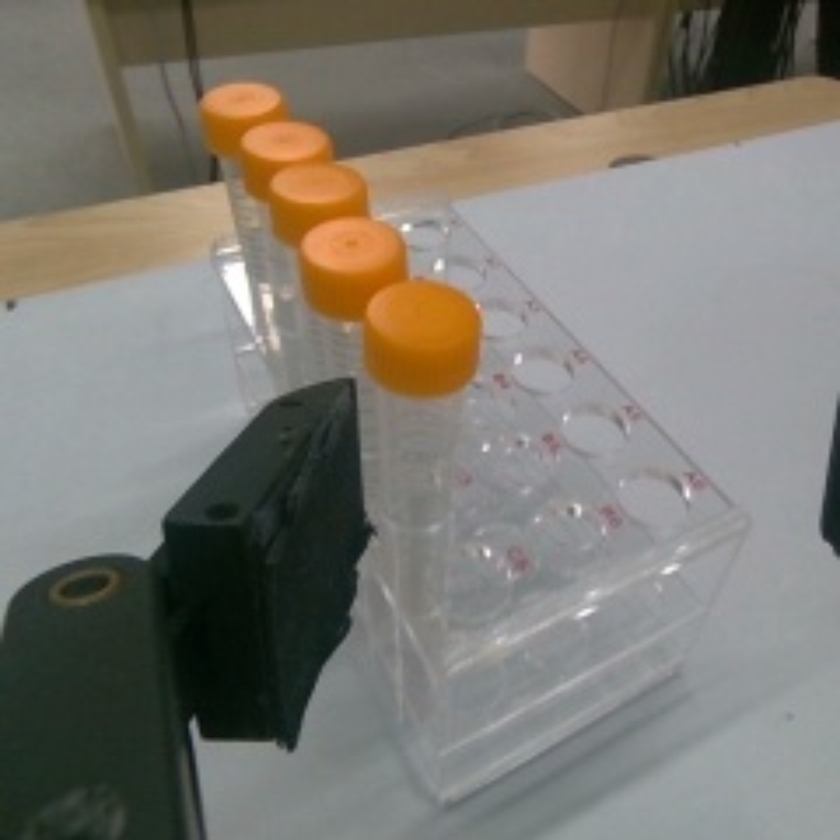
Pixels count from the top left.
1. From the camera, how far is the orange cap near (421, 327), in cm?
13.2
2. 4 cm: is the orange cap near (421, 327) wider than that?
No.
